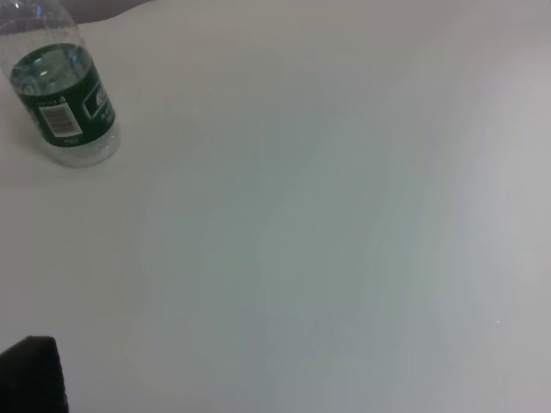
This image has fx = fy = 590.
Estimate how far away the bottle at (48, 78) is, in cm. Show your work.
True size ≈ 5.6 cm
Opposite edges: (16, 93), (92, 58)
Size in pixels = √((92 − 16)² + (93 − 58)²) = 84 px
Distance = focal length × true size ÷ size in pixels = 590 × 5.6 ÷ 84 = 39.3 cm
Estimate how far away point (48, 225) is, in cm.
42.2
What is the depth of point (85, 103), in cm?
41.9
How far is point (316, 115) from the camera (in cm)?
47.0
